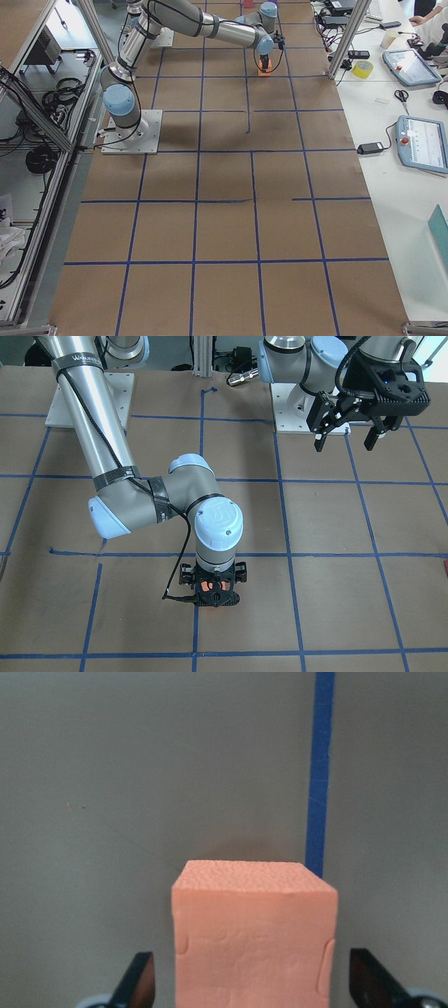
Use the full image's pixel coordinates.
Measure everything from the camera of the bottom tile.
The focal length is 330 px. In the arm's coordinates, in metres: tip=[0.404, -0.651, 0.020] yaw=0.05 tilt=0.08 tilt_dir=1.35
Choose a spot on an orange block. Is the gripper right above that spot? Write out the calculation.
Orange block: pixel (255, 938)
Going straight down, the gripper lands at: (249, 957)
Offset right in the image ~ -0.001 m
Offset up in the image ~ 0.023 m
Image right, in the arm's axes = (cos(yaw), sin(yaw)) = (cos(0.05), sin(0.05)) = (0.999, 0.050)
Image up, in the arm's axes = (-sin(yaw), cos(yaw)) = (-0.050, 0.999)
Move = offset right * image right + offset up * image up = -0.001 * (0.999, 0.050) + 0.023 * (-0.050, 0.999) = (-0.002, 0.023) m
New position = tip + move = (0.404, -0.651) + (-0.002, 0.023) = (0.402, -0.628) m
Distance to move = sqrt((-0.002)**2 + 0.023**2) = 0.023 m
Lined up (within 0.02 m)? 0.023 >= 0.02, so no
